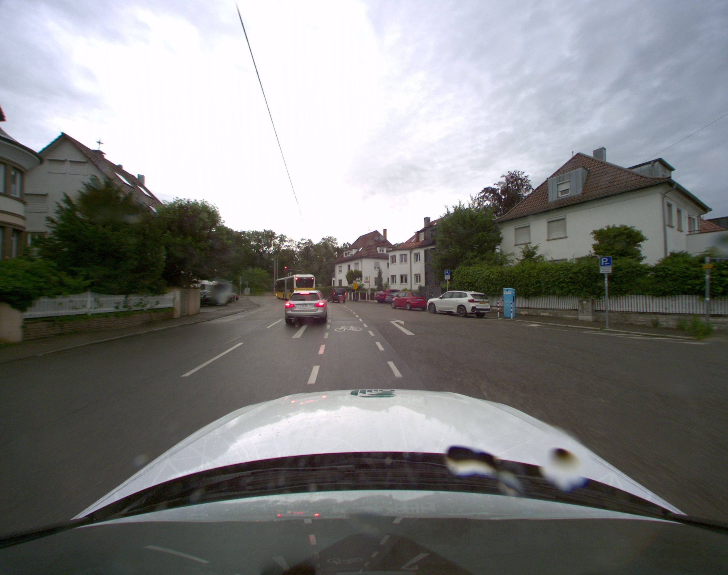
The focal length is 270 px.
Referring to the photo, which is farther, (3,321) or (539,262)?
(539,262)

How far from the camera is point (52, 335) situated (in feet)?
31.0

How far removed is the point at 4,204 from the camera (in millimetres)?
13171

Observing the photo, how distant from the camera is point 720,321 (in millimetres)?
11108

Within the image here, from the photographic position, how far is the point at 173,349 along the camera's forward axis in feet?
22.3

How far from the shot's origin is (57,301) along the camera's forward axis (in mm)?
9724

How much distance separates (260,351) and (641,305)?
54.6 feet

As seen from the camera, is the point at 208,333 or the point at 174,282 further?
the point at 174,282

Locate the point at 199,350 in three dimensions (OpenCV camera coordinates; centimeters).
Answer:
(-401, 150, 643)

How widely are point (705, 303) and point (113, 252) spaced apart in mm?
25301

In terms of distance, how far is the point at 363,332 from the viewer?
8.76 meters

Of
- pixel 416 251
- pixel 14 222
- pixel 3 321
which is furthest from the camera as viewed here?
pixel 416 251

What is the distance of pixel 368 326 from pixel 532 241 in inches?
722

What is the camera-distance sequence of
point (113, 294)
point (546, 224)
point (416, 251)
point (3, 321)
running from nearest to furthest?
point (3, 321)
point (113, 294)
point (546, 224)
point (416, 251)

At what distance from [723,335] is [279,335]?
15.4 metres

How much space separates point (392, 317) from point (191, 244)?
513 inches

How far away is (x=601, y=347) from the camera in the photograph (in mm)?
6808

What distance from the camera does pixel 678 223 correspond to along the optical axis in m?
17.7

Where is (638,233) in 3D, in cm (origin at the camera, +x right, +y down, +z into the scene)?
(1631, -313, 1649)

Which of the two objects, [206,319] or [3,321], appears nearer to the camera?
[3,321]

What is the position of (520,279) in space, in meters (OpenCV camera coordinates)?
(9.79, -0.39, 17.57)

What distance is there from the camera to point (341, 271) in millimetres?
57571

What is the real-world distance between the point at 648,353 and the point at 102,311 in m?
18.3
